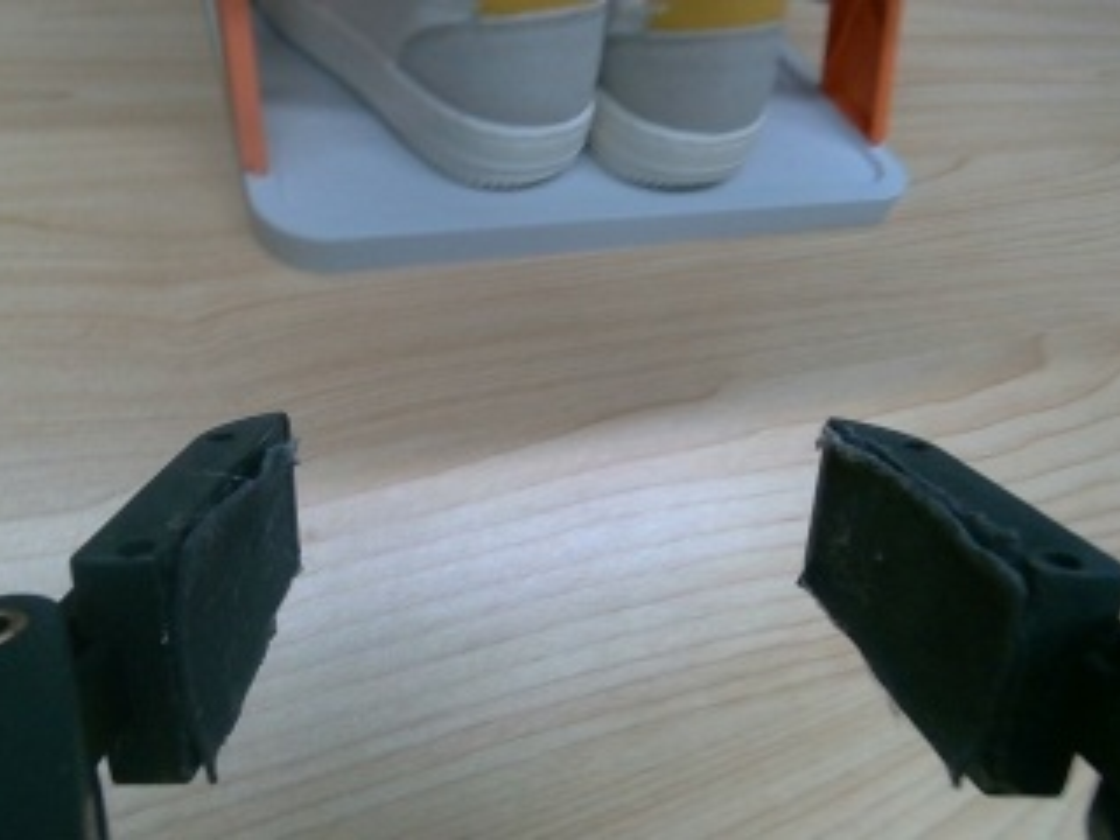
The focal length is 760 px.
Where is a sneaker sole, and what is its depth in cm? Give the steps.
Position in the image: (666, 159)
Opposite edges: (593, 133), (745, 160)
Apparent span = sqrt((745 - 593)^2 + (160 - 133)^2) = 154 px
Real span ≈ 5.1 cm
Distance = focal length * real span / apparent span = 760 * 5.1 / 154 = 25.2 cm
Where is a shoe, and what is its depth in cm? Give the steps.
Position in the image: (687, 78)
Opposite edges: (603, 76), (765, 101)
Apparent span = sqrt((765 - 603)^2 + (101 - 76)^2) = 164 px
Real span ≈ 5.2 cm
Distance = focal length * real span / apparent span = 760 * 5.2 / 164 = 24.1 cm
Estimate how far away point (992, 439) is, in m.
0.226
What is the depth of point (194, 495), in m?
0.075
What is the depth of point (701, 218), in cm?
25.2
